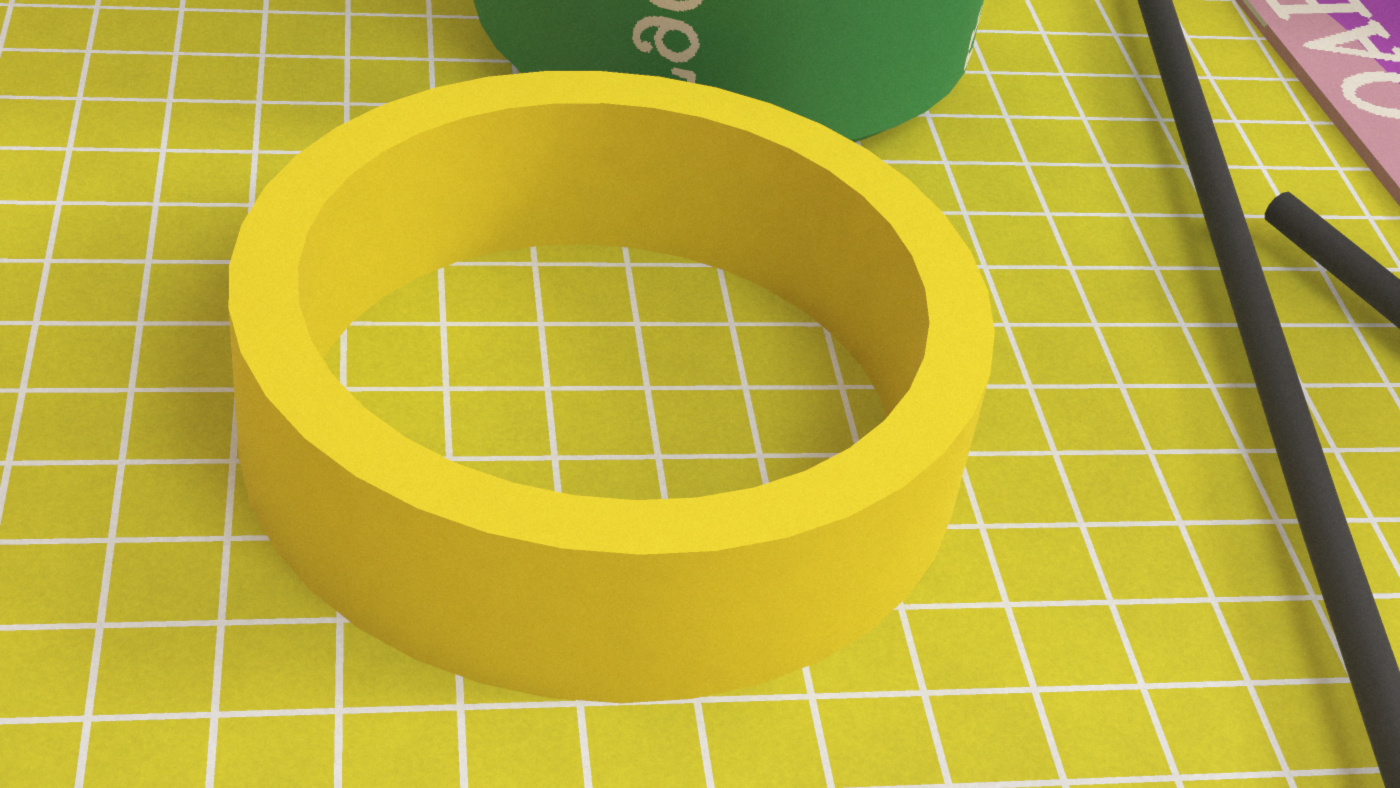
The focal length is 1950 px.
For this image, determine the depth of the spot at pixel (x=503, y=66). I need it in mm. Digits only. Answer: 313
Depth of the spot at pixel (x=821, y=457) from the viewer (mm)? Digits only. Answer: 252
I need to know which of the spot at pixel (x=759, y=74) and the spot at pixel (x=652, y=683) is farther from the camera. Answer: spot at pixel (x=759, y=74)
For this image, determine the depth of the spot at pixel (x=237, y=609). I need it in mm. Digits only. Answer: 222
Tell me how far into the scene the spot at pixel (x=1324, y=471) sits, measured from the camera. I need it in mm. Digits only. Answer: 248
